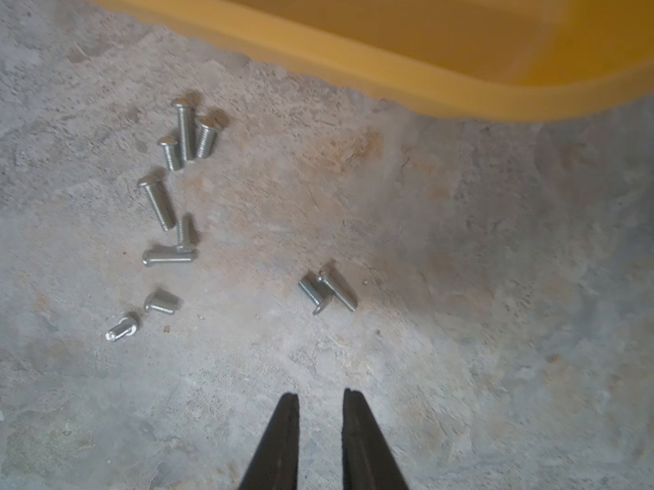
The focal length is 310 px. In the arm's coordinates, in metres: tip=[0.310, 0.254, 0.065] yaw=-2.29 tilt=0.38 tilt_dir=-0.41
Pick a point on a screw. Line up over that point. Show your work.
Screw: pixel (149, 182)
Spot straight below the gripper: (335, 332)
Offset right in the picture ~ -0.083 m
Offset up in the picture ~ 0.063 m
Picture right, in the arm's axes = (cos(yaw), sin(yaw)) = (cos(-2.29), sin(-2.29)) = (-0.659, -0.752)
Picture up, in the arm's axes = (-sin(yaw), cos(yaw)) = (0.752, -0.659)
Move = offset right * picture right + offset up * picture up = -0.083 * (-0.659, -0.752) + 0.063 * (0.752, -0.659) = (0.102, 0.021) m
Target = tip + move = (0.310, 0.254) + (0.102, 0.021) = (0.412, 0.275) m
Length of the move = sqrt(0.102**2 + 0.021**2) = 0.104 m
Lined up to begin with (within 0.02 m)? 0.104 >= 0.02, so no
